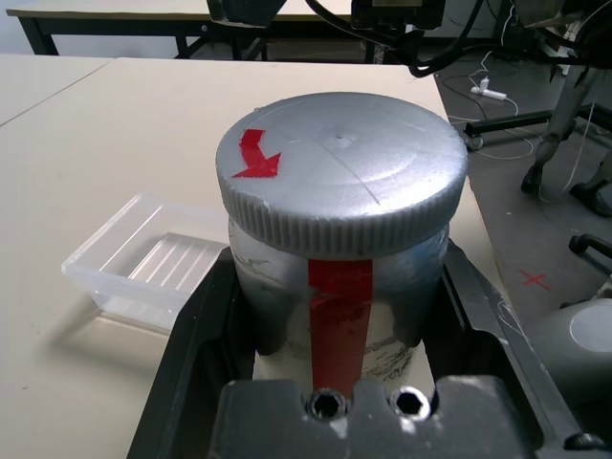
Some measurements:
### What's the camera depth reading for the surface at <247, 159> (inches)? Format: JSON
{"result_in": 3.2}

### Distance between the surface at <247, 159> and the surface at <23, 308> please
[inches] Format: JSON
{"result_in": 10.5}

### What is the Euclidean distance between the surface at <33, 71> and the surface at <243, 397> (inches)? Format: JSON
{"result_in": 31.2}

